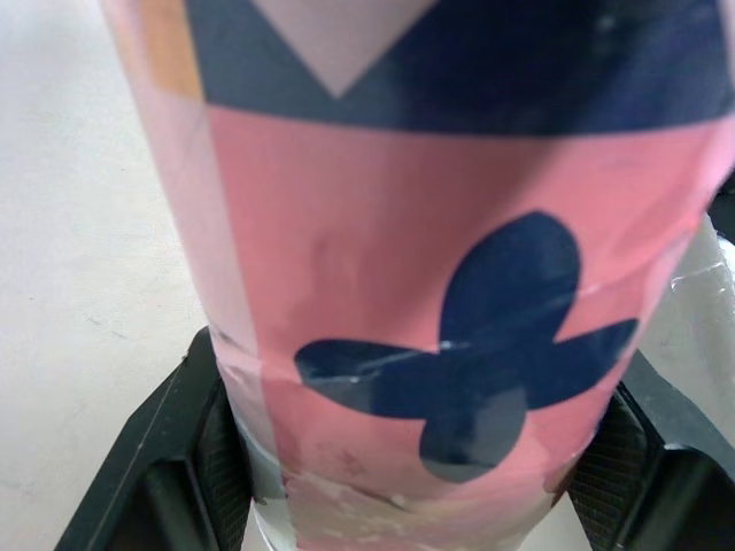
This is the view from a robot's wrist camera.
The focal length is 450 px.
Q: In terms of depth, which comes first from the camera: pixel (141, 255) or pixel (218, 400)?
A: pixel (141, 255)
B: pixel (218, 400)
A: B
Q: Estimate the camera's range to pixel (257, 464).
A: 2.2 centimeters
B: 3.2 centimeters
C: 6.5 centimeters
D: 4.6 centimeters
A: C
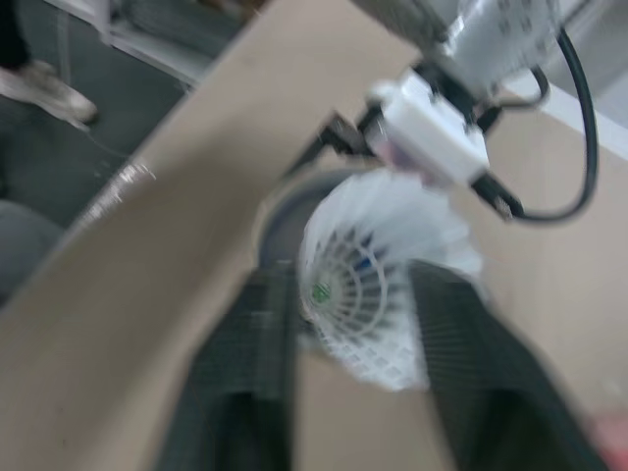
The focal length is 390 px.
Q: In terms of depth, which comes first from the camera: pixel (164, 150) or pixel (487, 175)?
A: pixel (164, 150)
B: pixel (487, 175)
A: B
Q: Estimate the camera's range to pixel (167, 122).
A: 252.1 centimeters
B: 61.2 centimeters
C: 124.2 centimeters
D: 30.1 centimeters
A: D
